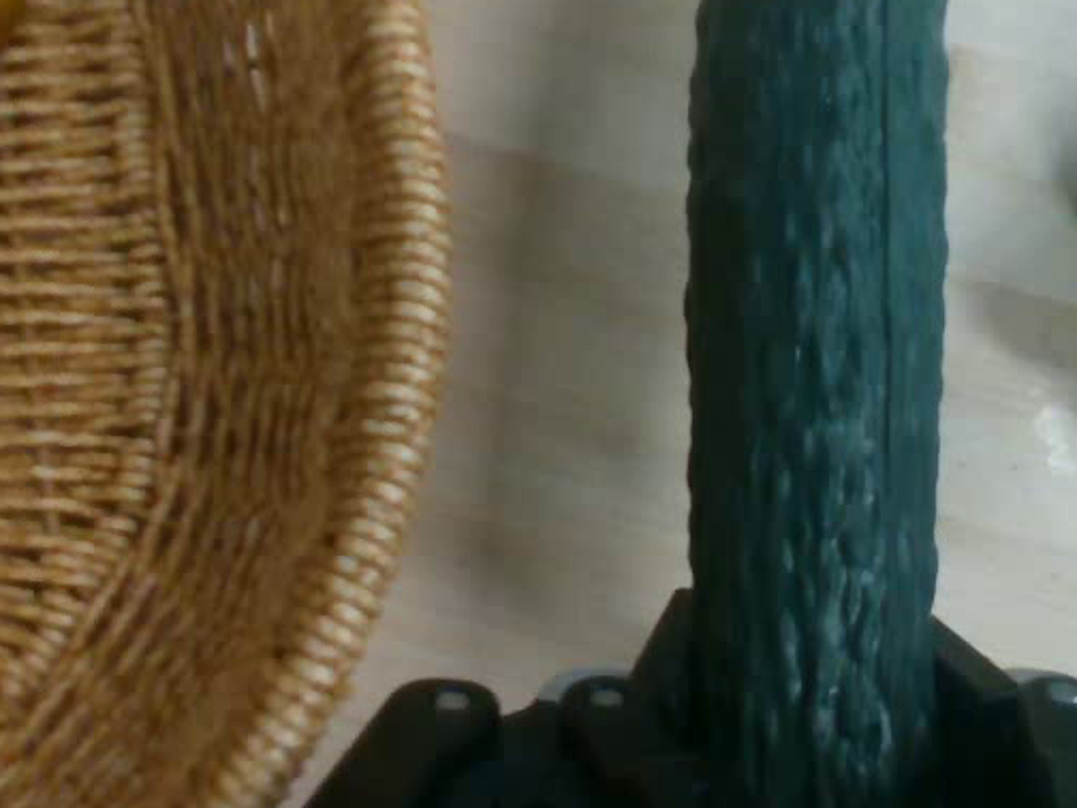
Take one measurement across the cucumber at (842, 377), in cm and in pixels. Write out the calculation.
Real size ≈ 2.9 cm
Endpoints: (691, 377), (941, 378)
Apparent size = √((941 − 691)² + (378 − 377)²) = 250 px
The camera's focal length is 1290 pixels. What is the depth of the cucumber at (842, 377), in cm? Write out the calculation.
Depth = focal length × real size / apparent size = 1290 × 2.9 / 250 = 15.0 cm
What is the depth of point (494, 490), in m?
0.237
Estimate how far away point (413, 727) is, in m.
0.131
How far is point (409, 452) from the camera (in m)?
0.164
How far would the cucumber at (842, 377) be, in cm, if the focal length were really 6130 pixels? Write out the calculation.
Depth = focal length × real size / apparent size = 6130 × 2.9 / 250 = 71.1 cm
